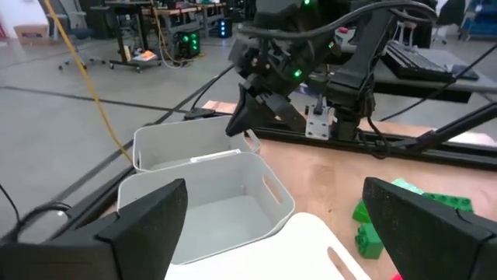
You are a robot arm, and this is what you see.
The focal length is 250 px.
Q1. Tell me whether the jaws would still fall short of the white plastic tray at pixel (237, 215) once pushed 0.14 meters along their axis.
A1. yes

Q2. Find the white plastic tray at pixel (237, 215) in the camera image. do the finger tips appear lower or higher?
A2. higher

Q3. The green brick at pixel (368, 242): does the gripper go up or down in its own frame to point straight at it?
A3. down

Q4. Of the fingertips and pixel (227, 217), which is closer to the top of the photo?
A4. the fingertips

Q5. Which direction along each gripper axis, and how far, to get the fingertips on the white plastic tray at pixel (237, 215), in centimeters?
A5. left: 3.1 centimeters, down: 17.7 centimeters, forward: 22.3 centimeters

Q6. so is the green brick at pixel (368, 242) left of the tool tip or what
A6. no

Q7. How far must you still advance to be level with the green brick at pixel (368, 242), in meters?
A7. 0.154 meters

